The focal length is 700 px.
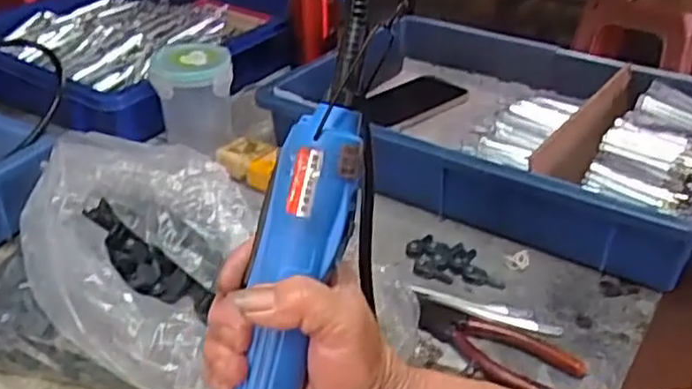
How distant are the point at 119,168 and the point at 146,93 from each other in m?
0.188

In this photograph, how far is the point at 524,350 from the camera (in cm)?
49.3

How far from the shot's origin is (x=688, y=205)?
60.4cm

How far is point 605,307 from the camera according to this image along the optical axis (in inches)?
20.79

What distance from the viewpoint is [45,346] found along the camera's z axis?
18.63 inches

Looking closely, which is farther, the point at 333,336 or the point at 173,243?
the point at 173,243

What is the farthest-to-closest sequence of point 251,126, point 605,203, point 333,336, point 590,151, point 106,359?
1. point 251,126
2. point 590,151
3. point 605,203
4. point 106,359
5. point 333,336

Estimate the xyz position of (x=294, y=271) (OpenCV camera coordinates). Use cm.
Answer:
(-2.3, 3.5, 31.7)

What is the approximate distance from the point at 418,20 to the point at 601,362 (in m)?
0.472

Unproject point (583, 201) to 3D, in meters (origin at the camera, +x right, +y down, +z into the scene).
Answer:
(0.180, 0.005, 0.527)

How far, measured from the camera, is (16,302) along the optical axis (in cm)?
48.0

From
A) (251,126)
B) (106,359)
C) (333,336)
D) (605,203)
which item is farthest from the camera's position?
(251,126)

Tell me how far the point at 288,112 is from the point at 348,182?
0.361 metres

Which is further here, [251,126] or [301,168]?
[251,126]

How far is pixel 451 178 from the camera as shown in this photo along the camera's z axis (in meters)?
0.590

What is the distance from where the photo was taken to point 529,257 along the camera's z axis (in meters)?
0.569

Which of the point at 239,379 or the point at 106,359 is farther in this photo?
the point at 106,359

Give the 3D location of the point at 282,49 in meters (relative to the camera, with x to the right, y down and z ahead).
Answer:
(-0.075, -0.169, 0.826)

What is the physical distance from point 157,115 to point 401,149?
27.5 centimetres

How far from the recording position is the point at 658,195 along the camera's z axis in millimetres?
617

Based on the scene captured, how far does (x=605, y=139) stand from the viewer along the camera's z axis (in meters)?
0.664

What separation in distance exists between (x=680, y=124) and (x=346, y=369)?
0.473 metres

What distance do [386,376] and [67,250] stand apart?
25.8cm
